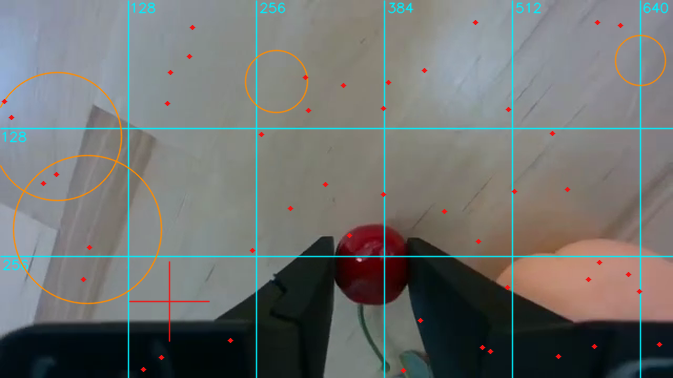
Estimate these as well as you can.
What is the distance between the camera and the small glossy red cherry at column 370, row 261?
9.9 centimeters

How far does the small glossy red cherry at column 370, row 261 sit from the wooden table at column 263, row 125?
5.4 centimeters

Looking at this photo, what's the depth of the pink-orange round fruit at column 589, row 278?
9.0 centimeters

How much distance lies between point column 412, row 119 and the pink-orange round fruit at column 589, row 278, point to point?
6.5 centimeters

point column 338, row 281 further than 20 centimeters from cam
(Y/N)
N

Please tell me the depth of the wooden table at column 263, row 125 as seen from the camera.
10.8 centimeters

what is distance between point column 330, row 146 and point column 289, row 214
2.8 centimeters

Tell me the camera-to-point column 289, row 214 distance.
11.7 centimeters

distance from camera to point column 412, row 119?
10.4 centimeters

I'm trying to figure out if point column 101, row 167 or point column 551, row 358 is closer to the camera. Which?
point column 551, row 358

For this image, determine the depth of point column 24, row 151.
11.8 centimeters

